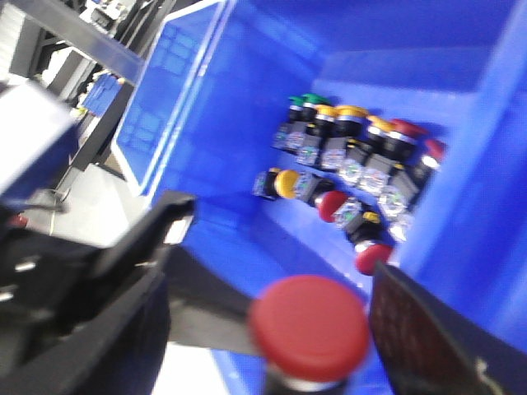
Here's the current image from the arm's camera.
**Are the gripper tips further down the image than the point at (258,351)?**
No.

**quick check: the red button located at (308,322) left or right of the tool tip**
Right.

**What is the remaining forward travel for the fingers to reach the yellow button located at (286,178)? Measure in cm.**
37 cm.

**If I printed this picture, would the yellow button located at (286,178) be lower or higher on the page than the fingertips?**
Higher.

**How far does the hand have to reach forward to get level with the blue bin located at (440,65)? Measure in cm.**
31 cm.

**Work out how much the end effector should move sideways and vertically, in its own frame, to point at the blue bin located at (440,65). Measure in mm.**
Right by 170 mm / up by 45 mm.

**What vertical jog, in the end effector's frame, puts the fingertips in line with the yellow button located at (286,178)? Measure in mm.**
Down by 93 mm.

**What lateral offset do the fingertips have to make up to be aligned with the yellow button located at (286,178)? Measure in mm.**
Right by 29 mm.

